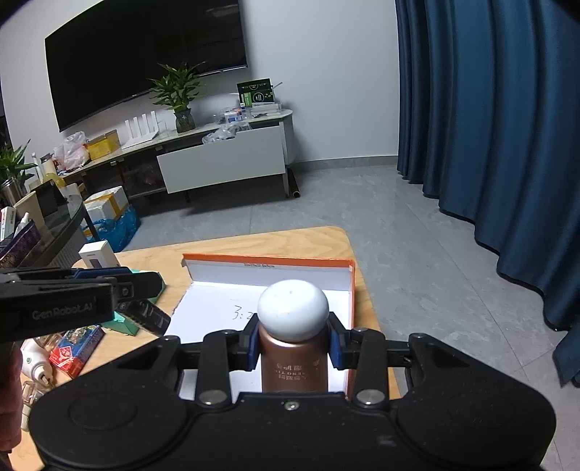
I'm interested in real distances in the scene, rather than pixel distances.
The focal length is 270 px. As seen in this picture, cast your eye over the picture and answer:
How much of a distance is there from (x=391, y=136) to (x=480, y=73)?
2.889 ft

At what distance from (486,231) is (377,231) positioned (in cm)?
48.3

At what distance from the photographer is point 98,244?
1.199 ft

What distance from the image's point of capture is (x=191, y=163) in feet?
3.757

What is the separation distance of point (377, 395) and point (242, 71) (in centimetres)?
167.0

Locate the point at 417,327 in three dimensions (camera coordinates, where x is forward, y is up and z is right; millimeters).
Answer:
(711, -210, 364)

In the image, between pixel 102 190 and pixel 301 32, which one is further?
pixel 102 190

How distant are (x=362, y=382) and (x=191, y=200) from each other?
1.659 meters

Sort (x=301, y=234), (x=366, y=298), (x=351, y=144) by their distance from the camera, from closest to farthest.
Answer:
(x=366, y=298) → (x=301, y=234) → (x=351, y=144)

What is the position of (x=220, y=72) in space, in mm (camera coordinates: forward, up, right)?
(1223, 1021, -398)

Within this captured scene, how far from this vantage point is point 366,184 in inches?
58.44

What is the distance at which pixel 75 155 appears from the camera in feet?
3.772

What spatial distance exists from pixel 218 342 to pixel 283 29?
1.658 m

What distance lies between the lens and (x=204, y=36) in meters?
1.067

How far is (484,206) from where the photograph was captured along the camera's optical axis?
88.9cm

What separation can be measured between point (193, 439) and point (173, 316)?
318 mm

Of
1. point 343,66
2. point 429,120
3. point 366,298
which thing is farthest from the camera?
point 343,66

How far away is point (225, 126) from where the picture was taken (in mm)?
1132

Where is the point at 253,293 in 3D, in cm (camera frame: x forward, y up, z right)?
(34.4, -4.9, -4.9)

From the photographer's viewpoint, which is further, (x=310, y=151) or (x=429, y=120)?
(x=310, y=151)

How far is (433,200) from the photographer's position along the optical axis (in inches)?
50.56

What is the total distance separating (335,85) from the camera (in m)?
1.353

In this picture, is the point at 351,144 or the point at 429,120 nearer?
the point at 429,120
